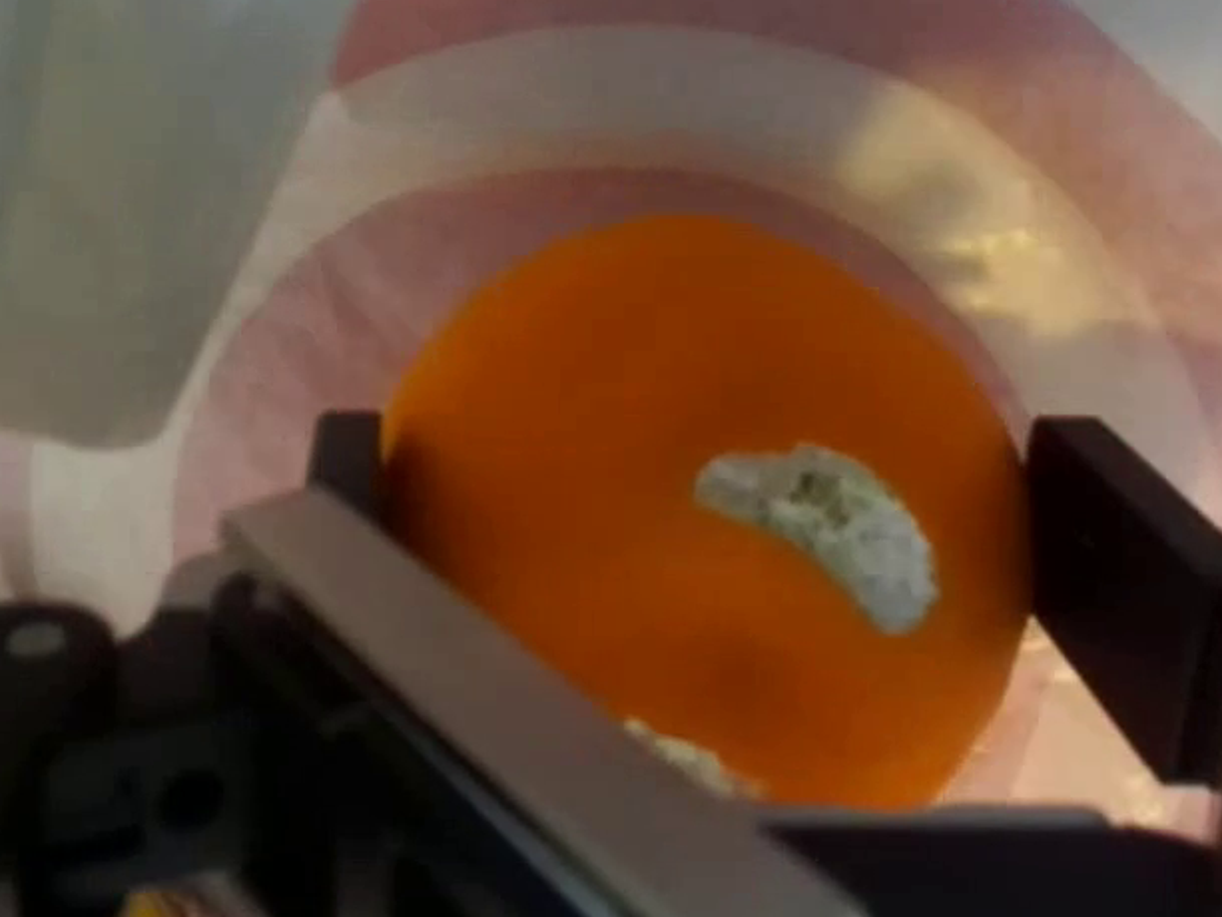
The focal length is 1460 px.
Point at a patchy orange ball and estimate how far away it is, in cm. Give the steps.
Position in the image: (662, 421)
Edge pixels: (464, 303), (1004, 689)
Span in pixels = sqrt((1004 - 464)^2 + (689 - 303)^2) = 664 px
Physical span ≈ 6.8 cm
Distance = focal length * physical span / span in pixels = 1460 * 6.8 / 664 = 15.0 cm
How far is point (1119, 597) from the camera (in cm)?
14.1
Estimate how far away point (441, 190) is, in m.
0.20
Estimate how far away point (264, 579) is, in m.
0.12
